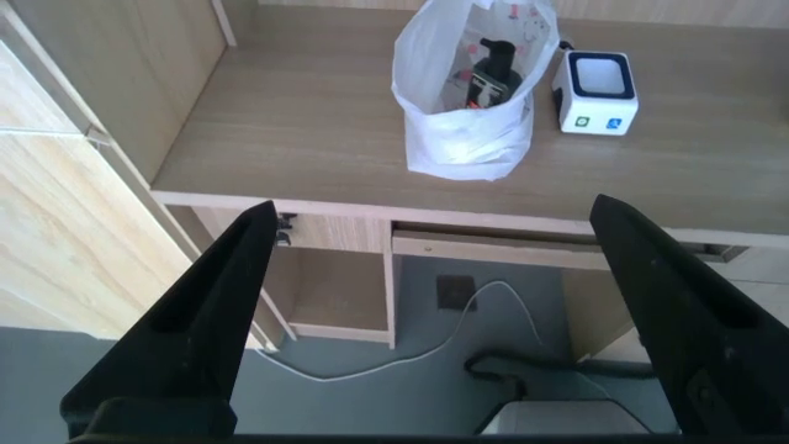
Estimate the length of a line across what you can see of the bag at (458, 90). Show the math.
Actual size ≈ 16.5 cm
Edges: (392, 90), (531, 90)
Apparent size = 531 − 392 = 139 px
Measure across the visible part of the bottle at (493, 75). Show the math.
Actual size ≈ 5.7 cm
Edges: (474, 71), (519, 82)
Apparent size = √((519 − 474)² + (82 − 71)²) = 46 px
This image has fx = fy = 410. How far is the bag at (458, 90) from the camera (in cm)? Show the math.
Depth = focal length × actual size ÷ apparent size = 410 × 16.5 ÷ 139 = 48.7 cm
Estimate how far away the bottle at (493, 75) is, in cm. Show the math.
Depth = focal length × actual size ÷ apparent size = 410 × 5.7 ÷ 46 = 50.8 cm
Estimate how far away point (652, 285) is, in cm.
9.8
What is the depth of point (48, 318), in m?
0.960
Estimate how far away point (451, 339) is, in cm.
110.7
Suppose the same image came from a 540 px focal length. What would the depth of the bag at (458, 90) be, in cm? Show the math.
Depth = focal length × actual size ÷ apparent size = 540 × 16.5 ÷ 139 = 64.1 cm
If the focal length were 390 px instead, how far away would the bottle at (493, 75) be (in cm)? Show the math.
Depth = focal length × actual size ÷ apparent size = 390 × 5.7 ÷ 46 = 48.3 cm
